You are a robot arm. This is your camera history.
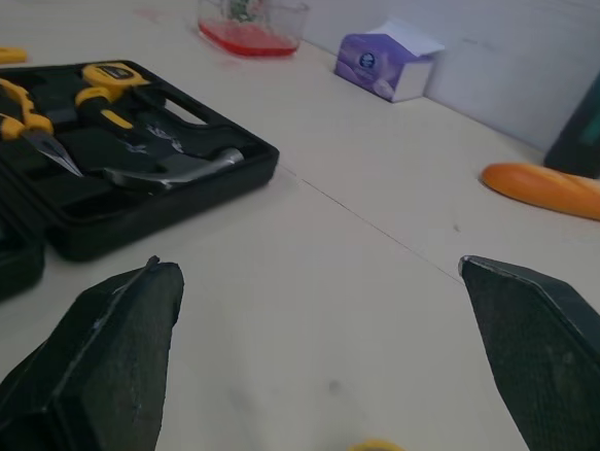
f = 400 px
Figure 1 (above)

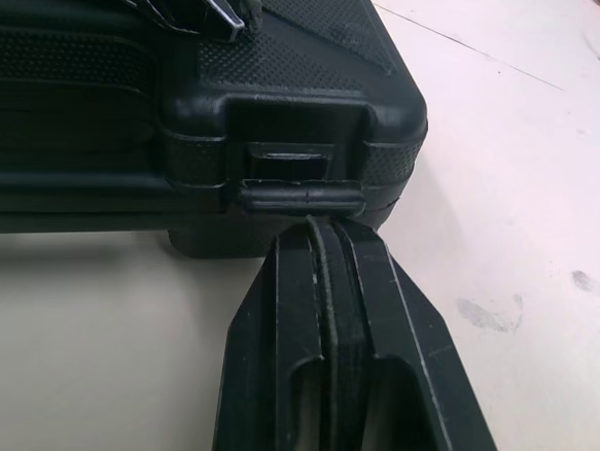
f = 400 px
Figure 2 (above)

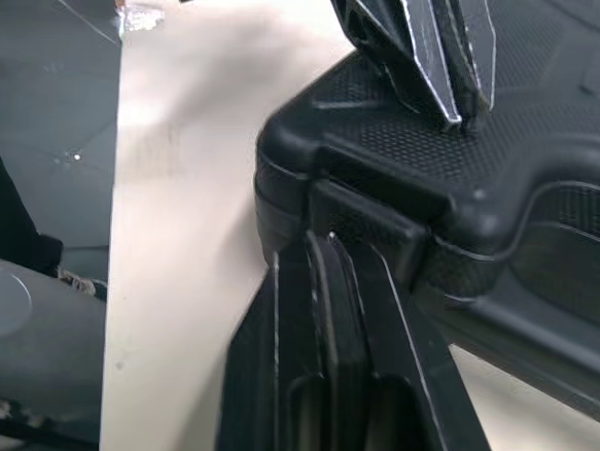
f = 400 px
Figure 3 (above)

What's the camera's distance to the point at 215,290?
15.2 cm

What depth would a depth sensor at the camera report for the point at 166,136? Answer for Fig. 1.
34.5 cm

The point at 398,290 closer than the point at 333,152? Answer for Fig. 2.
yes

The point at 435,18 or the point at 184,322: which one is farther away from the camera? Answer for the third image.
the point at 184,322

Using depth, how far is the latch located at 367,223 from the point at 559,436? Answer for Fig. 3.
8.3 cm

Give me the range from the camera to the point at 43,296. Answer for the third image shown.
33.1 cm

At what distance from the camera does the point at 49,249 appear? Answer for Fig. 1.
24.9 cm

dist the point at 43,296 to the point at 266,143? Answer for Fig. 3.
31.7 cm

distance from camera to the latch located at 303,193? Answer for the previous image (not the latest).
8.9 cm

